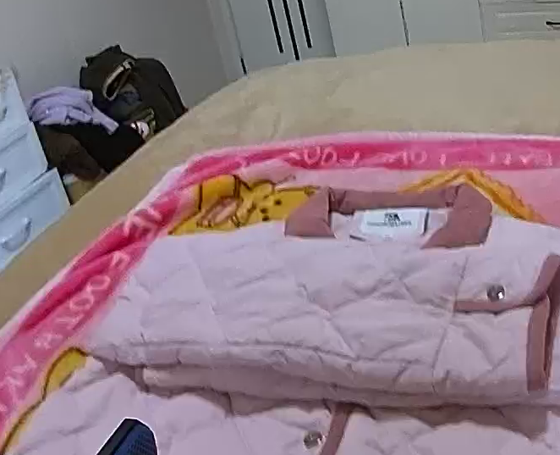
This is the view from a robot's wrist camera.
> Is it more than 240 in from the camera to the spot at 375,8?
no
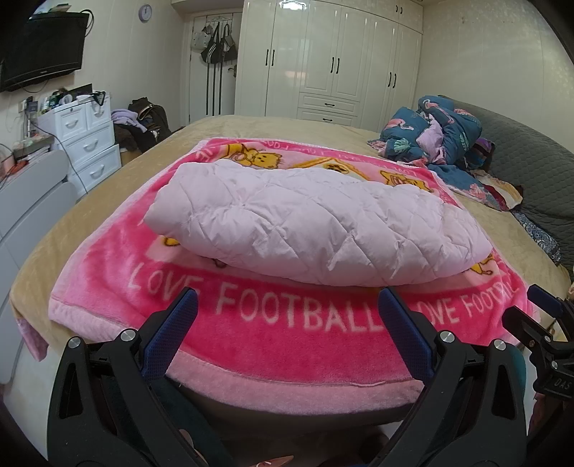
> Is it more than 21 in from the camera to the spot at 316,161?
yes
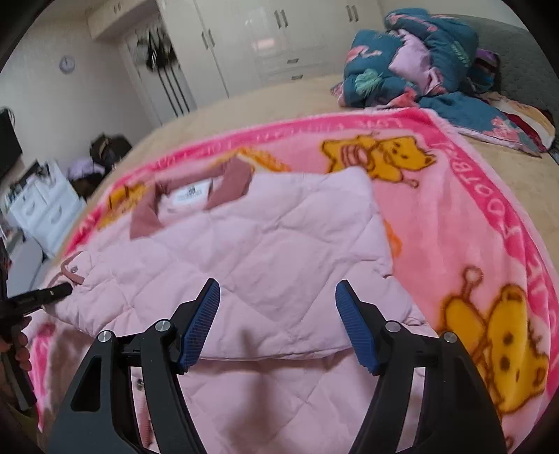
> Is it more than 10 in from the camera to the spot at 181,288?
no
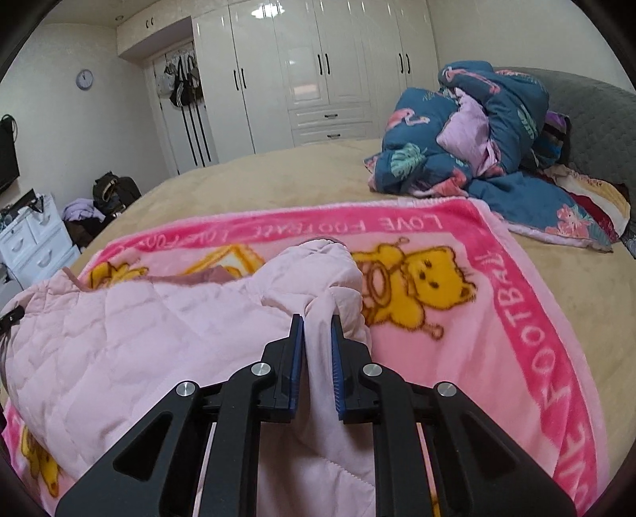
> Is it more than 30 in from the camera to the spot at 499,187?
no
